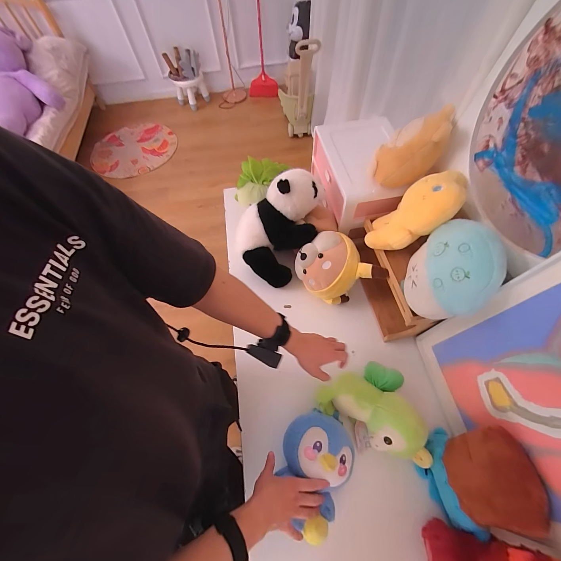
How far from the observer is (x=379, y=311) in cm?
76.7

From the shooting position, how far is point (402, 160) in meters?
0.618

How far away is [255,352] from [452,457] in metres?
0.443

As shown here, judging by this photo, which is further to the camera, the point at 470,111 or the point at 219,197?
the point at 219,197

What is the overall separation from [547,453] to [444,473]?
0.579ft

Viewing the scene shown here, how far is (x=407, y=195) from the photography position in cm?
62.1

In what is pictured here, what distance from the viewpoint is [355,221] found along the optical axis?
783mm

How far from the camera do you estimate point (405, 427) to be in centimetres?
53.0

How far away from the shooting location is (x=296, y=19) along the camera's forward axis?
1928 mm

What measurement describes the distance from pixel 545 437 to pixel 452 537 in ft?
0.842

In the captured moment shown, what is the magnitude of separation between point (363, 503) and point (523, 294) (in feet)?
1.904

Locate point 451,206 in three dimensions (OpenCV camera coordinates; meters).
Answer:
(0.349, -0.152, 0.531)

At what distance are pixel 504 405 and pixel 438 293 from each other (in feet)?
0.794

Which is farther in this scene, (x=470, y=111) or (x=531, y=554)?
(x=470, y=111)

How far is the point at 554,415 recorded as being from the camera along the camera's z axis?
41.8 centimetres

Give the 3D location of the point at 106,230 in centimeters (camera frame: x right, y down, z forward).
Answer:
(-17.5, -5.0, 26.2)

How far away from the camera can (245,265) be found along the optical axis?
831 millimetres

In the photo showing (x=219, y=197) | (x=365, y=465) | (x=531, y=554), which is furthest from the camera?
(x=219, y=197)

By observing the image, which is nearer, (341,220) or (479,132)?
(479,132)

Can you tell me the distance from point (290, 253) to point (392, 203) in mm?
339

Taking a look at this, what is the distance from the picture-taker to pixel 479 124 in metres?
0.537

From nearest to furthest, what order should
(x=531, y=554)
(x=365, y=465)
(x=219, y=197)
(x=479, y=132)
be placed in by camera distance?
(x=531, y=554) → (x=479, y=132) → (x=365, y=465) → (x=219, y=197)

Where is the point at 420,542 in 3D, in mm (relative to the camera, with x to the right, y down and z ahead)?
(290, 543, 540)
